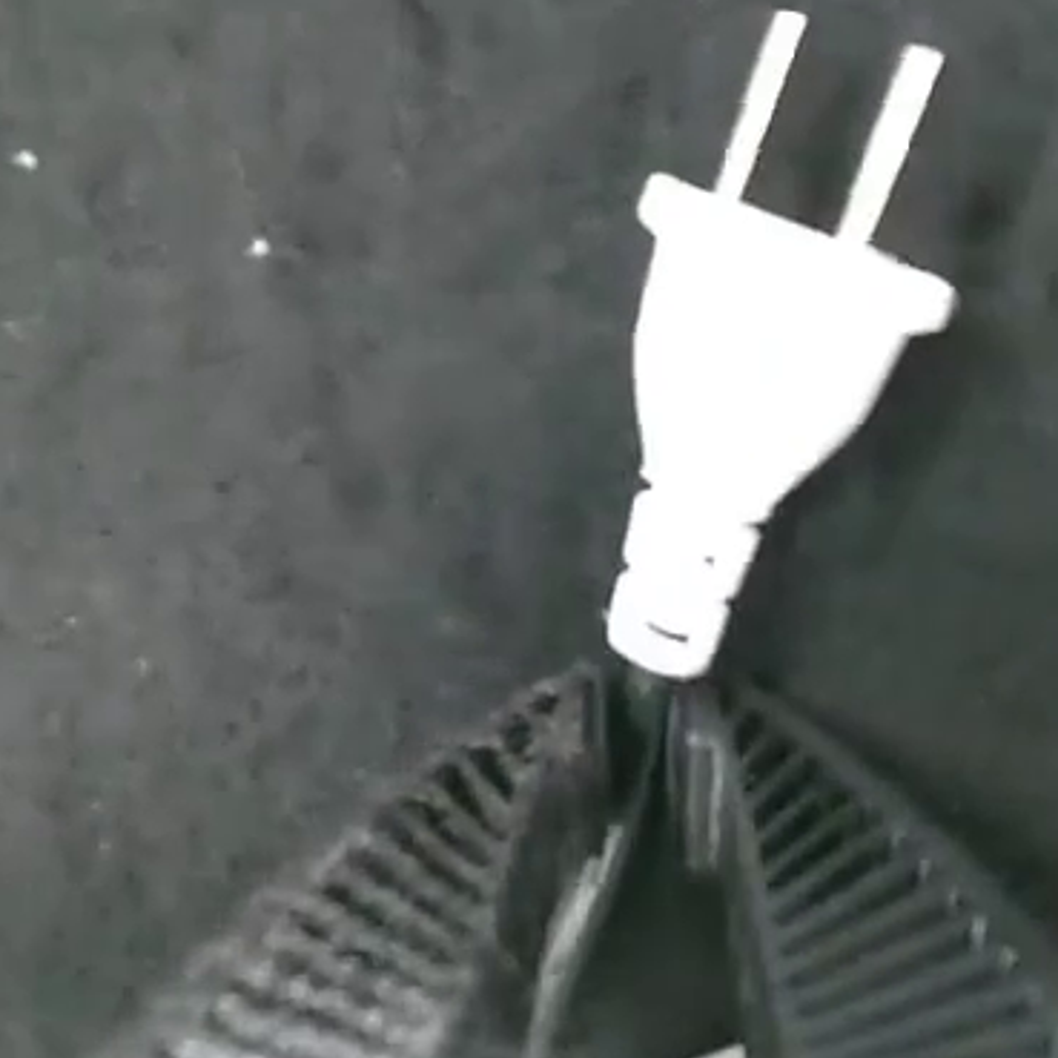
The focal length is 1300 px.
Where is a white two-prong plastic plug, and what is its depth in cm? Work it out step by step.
Location: (766, 362)
Edges: (634, 338), (900, 357)
Apparent span = √((900 − 634)² + (357 − 338)²) = 267 px
Real span ≈ 2.1 cm
Depth = focal length × real span ÷ apparent span = 1300 × 2.1 ÷ 267 = 10.2 cm
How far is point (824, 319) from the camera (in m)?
0.097
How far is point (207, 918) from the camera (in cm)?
13.4
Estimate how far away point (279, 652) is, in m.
0.127
